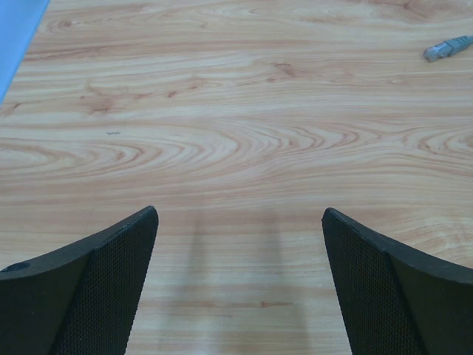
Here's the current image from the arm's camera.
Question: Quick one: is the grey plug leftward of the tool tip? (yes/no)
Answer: no

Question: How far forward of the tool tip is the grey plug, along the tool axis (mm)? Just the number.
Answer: 191

